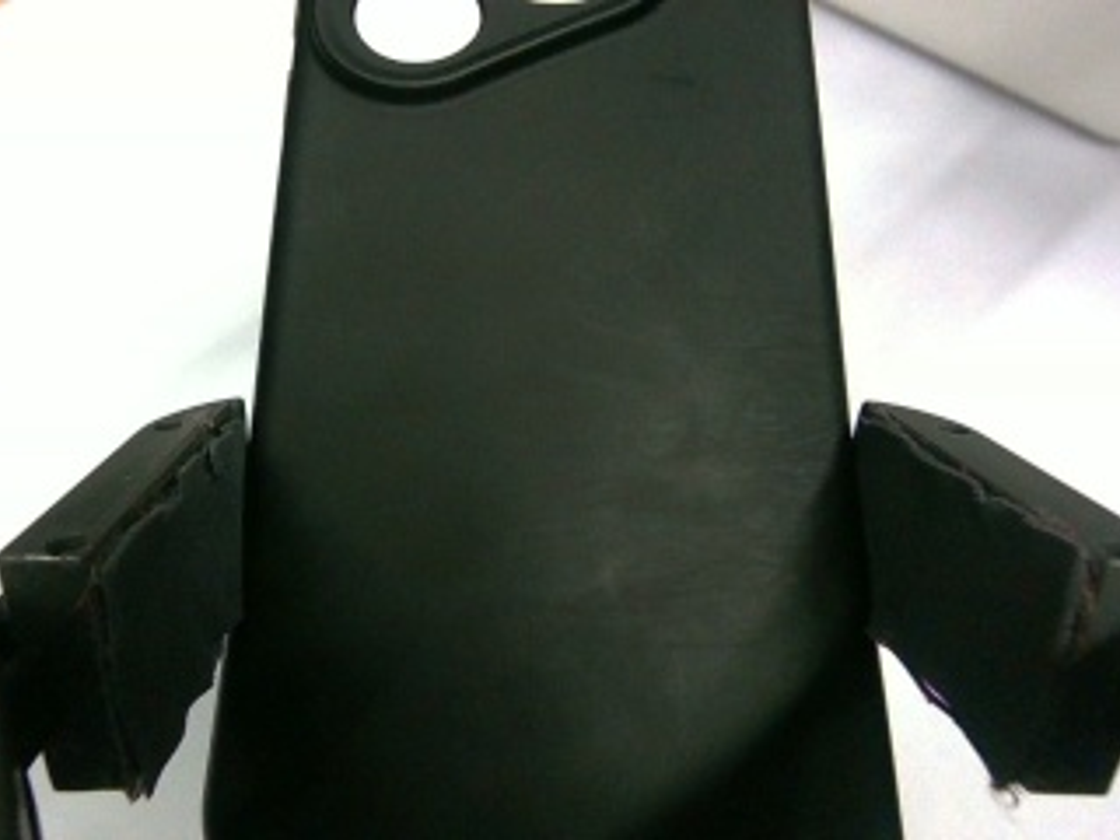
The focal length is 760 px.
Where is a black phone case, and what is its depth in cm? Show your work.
Pixel: (551, 652)
Edge pixels: (253, 420), (845, 420)
Span in pixels = 845 − 253 = 592 px
Real span ≈ 6.7 cm
Depth = focal length × real span ÷ span in pixels = 760 × 6.7 ÷ 592 = 8.6 cm
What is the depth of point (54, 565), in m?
0.060
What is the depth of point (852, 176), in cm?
25.2
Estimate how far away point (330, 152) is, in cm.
9.0
